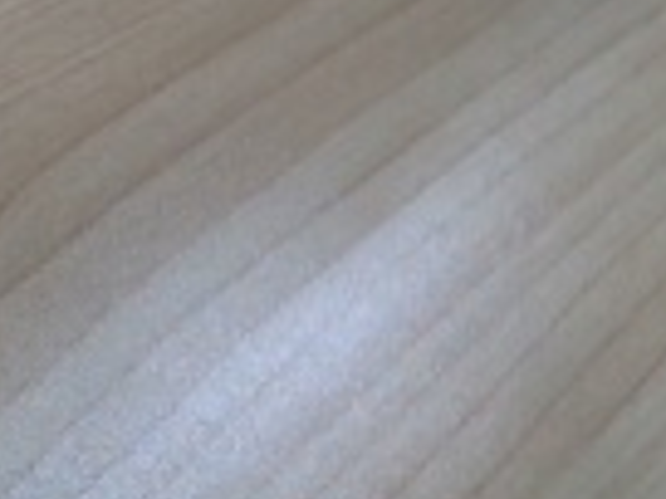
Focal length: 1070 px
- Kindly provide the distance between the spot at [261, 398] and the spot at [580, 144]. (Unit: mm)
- 64 mm.
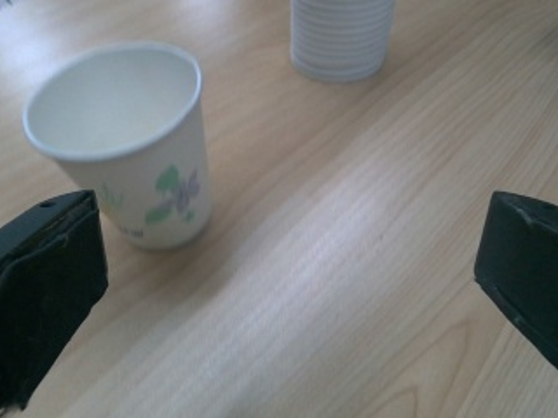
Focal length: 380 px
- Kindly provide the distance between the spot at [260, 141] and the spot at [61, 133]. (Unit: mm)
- 118 mm.
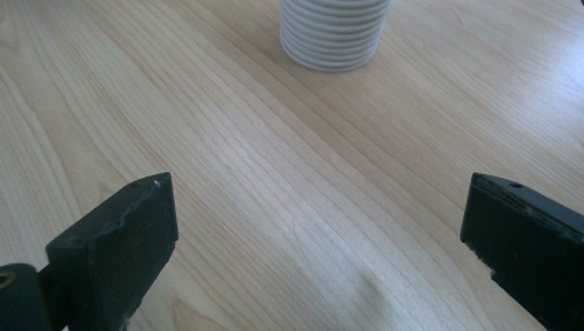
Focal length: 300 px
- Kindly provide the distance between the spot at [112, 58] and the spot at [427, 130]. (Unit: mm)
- 215 mm.
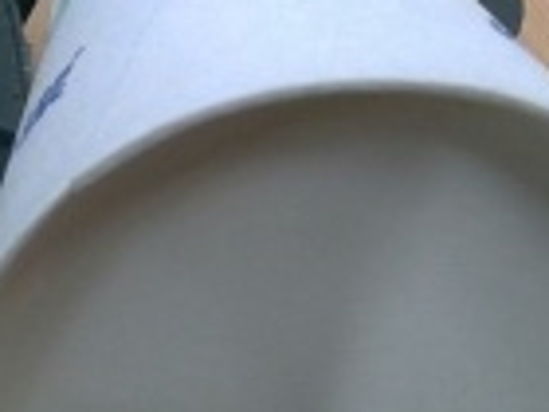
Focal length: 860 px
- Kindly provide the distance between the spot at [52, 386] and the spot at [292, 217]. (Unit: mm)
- 23 mm.
